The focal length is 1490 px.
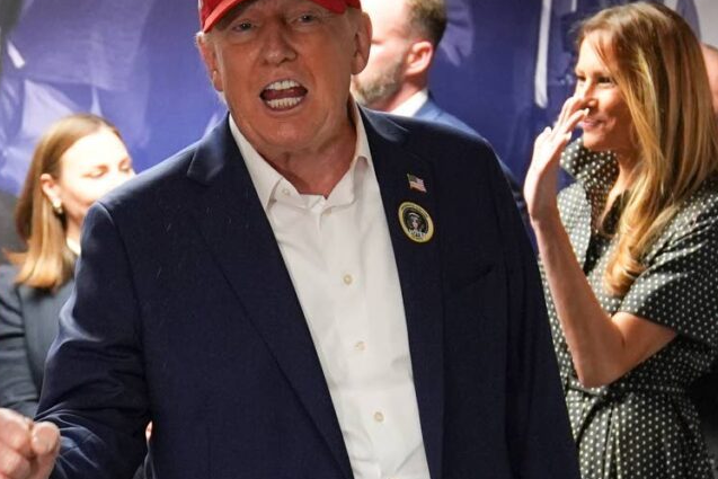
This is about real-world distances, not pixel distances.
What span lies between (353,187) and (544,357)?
15.5 inches

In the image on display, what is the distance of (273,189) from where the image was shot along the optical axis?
7.44ft

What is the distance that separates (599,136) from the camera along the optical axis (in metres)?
3.41

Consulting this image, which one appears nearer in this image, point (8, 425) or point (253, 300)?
point (8, 425)

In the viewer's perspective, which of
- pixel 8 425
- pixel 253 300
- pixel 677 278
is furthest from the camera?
pixel 677 278

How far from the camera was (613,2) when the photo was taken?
195 inches

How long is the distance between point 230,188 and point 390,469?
48 centimetres

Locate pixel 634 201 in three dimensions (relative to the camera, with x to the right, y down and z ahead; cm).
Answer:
(60, -8, 331)

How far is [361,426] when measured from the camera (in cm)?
215

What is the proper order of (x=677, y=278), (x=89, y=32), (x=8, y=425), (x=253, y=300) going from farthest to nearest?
1. (x=89, y=32)
2. (x=677, y=278)
3. (x=253, y=300)
4. (x=8, y=425)

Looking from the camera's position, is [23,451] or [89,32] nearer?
[23,451]

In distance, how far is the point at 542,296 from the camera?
2.33m

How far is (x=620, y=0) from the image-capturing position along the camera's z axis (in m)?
4.93

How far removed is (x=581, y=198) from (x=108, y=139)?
1.49m

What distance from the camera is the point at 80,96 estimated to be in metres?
4.71

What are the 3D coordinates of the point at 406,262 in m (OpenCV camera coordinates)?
(0.07, 0.03, 2.20)

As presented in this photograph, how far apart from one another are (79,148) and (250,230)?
2233 mm

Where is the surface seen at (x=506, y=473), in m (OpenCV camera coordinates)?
(0.22, 0.35, 2.23)

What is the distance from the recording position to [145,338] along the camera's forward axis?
7.02 feet

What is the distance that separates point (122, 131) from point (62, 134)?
409mm

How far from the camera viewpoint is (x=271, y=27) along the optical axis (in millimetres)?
2292

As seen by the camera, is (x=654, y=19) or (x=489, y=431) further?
(x=654, y=19)

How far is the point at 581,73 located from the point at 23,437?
6.71 feet
